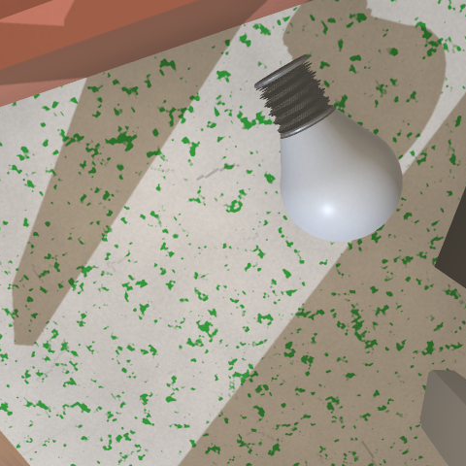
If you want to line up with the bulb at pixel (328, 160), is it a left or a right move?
Right!
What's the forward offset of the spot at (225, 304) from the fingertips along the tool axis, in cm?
About 0.9cm, forward only.
